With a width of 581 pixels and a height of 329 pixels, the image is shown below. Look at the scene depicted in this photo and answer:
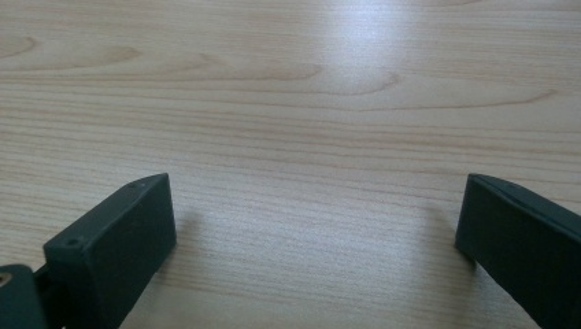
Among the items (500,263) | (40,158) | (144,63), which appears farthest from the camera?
(144,63)

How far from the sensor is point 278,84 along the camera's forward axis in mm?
127

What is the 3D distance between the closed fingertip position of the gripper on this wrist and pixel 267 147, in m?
0.02

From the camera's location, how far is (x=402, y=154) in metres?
0.11

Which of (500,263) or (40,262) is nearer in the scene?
(500,263)

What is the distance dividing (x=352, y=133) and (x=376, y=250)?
0.04 metres

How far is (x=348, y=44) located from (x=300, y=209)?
8.3 cm

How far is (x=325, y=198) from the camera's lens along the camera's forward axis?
0.10 metres

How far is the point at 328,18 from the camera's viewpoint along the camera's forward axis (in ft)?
0.48

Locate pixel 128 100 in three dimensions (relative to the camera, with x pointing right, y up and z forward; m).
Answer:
(-0.068, 0.026, 0.124)

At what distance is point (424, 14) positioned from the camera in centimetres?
14.7

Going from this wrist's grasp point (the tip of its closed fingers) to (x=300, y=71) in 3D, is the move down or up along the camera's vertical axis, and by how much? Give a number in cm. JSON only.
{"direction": "up", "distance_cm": 4.7}

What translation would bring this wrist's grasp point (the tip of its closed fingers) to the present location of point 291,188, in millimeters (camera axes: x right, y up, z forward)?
(-8, -2, -8)

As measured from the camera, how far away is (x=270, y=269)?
9.3cm

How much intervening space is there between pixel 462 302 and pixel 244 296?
0.213 ft

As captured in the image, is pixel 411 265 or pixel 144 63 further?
pixel 144 63

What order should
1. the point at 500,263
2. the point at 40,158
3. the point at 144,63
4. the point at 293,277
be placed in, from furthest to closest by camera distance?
the point at 144,63, the point at 40,158, the point at 293,277, the point at 500,263

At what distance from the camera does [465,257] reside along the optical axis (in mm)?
93

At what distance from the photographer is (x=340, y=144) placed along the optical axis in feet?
0.37

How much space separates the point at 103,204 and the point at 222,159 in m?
0.05

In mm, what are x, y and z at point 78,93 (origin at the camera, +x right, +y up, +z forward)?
(-90, 30, 126)

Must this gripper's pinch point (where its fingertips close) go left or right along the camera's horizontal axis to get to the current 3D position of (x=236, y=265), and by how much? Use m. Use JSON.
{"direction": "left", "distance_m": 0.026}

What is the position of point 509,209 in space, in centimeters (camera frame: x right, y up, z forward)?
(5.0, -1.0, 6.7)

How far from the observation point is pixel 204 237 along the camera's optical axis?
0.319 feet

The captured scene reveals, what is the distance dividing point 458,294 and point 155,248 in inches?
3.43

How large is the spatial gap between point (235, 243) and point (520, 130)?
0.12m
